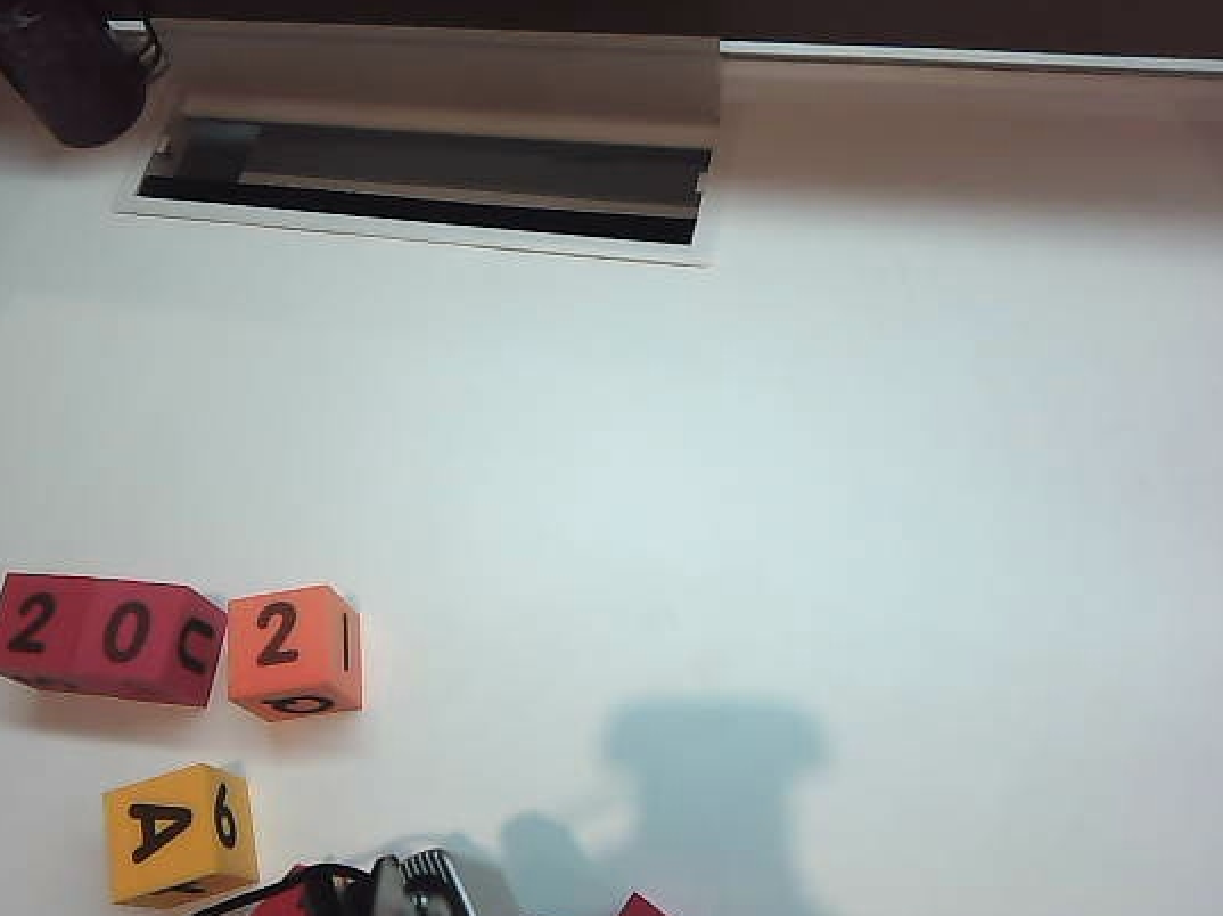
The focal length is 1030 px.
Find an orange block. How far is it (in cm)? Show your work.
Pixel: (297, 636)
Endpoints: (231, 655), (359, 650)
Apparent size = √((359 − 231)² + (655 − 650)²) = 128 px
Physical size ≈ 6.2 cm
Depth = focal length × physical size ÷ apparent size = 1030 × 6.2 ÷ 128 = 49.9 cm
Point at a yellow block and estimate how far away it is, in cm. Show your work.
Pixel: (178, 825)
Endpoints: (108, 846), (250, 826)
Apparent size = √((250 − 108)² + (846 − 826)²) = 143 px
Physical size ≈ 6.4 cm
Depth = focal length × physical size ÷ apparent size = 1030 × 6.4 ÷ 143 = 46.1 cm
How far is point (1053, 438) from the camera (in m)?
0.520
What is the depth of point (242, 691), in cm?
49.0
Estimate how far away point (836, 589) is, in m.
0.510
